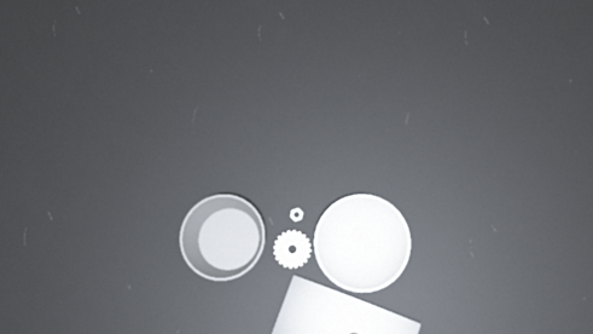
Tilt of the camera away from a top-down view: 11°
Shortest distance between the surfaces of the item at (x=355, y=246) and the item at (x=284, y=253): 1.5 centimeters
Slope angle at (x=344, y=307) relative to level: 0°
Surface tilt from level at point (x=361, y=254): 0°
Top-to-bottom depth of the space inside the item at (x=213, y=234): 5.1 centimeters
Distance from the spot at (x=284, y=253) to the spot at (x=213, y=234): 11.1 centimeters
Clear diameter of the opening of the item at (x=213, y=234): 11.1 centimeters
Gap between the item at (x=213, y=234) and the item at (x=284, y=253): 1.8 centimeters
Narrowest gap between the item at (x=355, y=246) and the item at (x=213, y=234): 6.9 centimeters
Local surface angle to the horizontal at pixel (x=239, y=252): 0°
